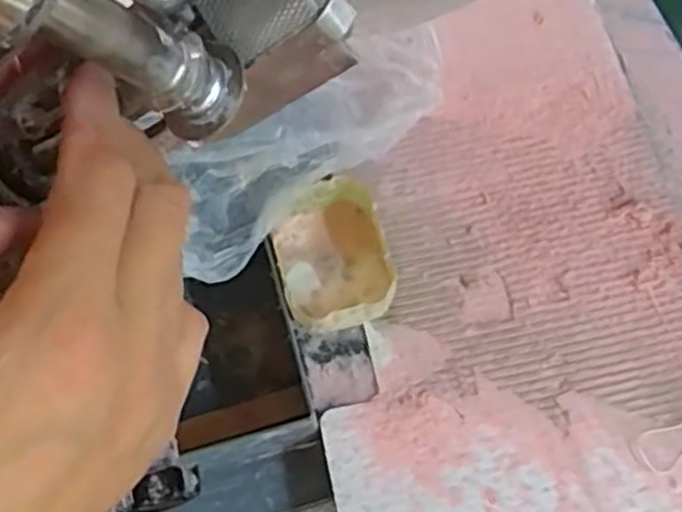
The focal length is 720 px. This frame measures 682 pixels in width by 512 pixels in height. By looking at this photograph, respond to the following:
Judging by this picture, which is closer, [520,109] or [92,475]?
[92,475]

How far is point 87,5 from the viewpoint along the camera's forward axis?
0.539 ft

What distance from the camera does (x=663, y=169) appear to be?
1.828 ft

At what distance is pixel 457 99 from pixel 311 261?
18.0 centimetres

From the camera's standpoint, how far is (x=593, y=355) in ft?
1.674

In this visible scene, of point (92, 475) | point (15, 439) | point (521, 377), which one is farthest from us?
point (521, 377)

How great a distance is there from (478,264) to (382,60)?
0.164 metres

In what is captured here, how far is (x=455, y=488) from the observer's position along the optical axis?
477 mm

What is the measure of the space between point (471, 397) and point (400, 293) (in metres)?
0.088

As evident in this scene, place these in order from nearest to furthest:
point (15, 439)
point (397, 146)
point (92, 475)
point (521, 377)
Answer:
point (15, 439) → point (92, 475) → point (521, 377) → point (397, 146)

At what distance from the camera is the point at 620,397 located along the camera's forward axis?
1.637 feet

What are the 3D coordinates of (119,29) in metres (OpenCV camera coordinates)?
(-0.053, -0.054, 0.171)

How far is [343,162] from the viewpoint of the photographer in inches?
19.61

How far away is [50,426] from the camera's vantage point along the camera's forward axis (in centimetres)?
16.7

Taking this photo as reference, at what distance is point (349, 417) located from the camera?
1.617ft

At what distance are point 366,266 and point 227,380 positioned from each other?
13.8 cm

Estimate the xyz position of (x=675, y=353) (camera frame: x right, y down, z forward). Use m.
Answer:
(0.233, 0.068, 0.506)

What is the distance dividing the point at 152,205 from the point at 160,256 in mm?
14

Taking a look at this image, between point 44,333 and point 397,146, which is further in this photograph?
point 397,146

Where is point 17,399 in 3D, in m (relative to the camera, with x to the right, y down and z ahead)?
(-0.073, 0.032, 0.161)

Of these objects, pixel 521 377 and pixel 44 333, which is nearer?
pixel 44 333

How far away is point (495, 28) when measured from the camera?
590 millimetres

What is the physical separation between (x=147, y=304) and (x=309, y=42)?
0.089m
